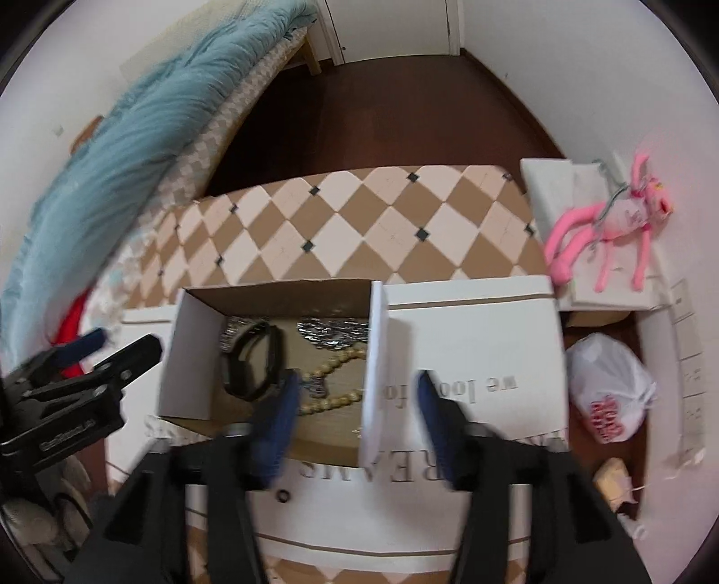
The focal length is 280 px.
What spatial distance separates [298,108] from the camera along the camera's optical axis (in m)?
1.259

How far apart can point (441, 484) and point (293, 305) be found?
0.648 ft

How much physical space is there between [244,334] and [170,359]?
7.6 centimetres

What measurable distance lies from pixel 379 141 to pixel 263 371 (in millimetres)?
1071

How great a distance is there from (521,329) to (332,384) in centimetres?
17.4

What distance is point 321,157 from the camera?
1.025 m

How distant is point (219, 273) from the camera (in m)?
0.308

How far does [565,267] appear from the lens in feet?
1.338

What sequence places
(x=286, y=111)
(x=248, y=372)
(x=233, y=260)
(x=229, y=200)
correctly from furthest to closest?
(x=286, y=111) → (x=229, y=200) → (x=233, y=260) → (x=248, y=372)

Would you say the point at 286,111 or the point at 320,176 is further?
the point at 286,111

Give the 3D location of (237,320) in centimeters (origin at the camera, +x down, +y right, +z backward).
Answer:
(1.5, -12.4, -27.1)

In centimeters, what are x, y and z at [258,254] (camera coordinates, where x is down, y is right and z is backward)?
(-5.9, -11.4, -30.4)

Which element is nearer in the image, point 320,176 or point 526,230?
point 526,230

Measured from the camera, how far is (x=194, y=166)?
475 millimetres

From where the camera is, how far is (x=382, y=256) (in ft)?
0.886

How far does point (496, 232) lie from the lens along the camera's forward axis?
254 mm

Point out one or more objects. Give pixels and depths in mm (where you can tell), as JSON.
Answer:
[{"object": "open cardboard box", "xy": [186, 354], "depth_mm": 218}, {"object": "black watch band", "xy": [251, 358]}, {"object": "white plastic bag", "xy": [607, 385]}, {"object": "beige bead bracelet", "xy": [335, 381]}, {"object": "pink plush toy", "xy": [611, 224]}, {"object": "silver chain", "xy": [333, 333]}]

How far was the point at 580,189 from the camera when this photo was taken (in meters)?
0.502
